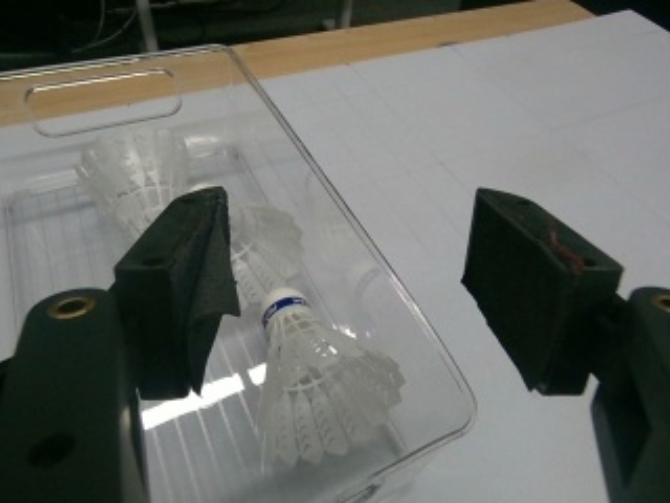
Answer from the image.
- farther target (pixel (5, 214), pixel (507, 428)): Pixel (5, 214)
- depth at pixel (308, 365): 165mm
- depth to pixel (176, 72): 280mm
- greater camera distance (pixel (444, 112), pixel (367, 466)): Pixel (444, 112)
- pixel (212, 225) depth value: 99mm
